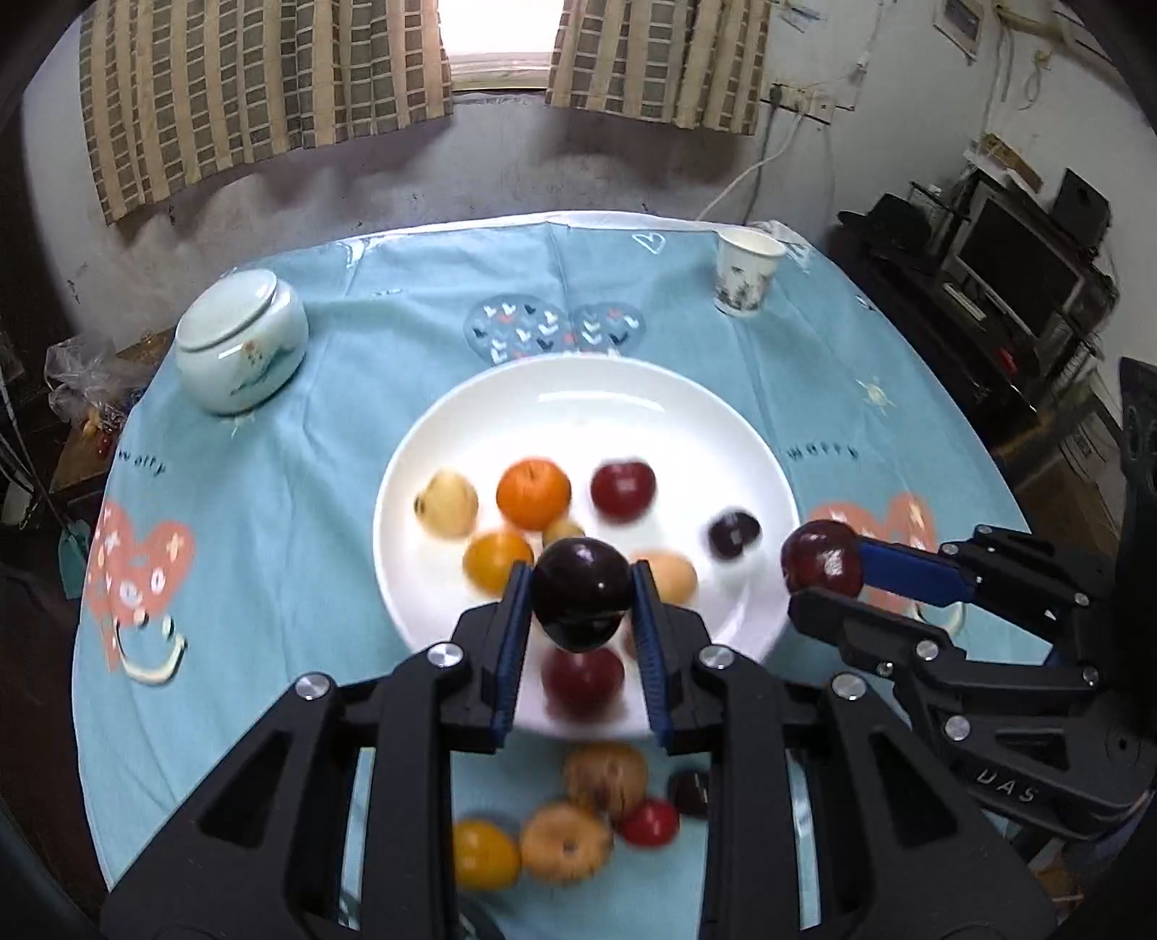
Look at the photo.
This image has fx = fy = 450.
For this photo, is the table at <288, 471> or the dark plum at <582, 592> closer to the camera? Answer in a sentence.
The nearer to the camera, of the table at <288, 471> and the dark plum at <582, 592>, is the dark plum.
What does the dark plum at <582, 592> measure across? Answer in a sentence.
The breadth of the dark plum at <582, 592> is about 2.6cm.
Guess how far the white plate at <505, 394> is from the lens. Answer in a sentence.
As far as I can tell, the white plate at <505, 394> is 30.9cm from the camera.
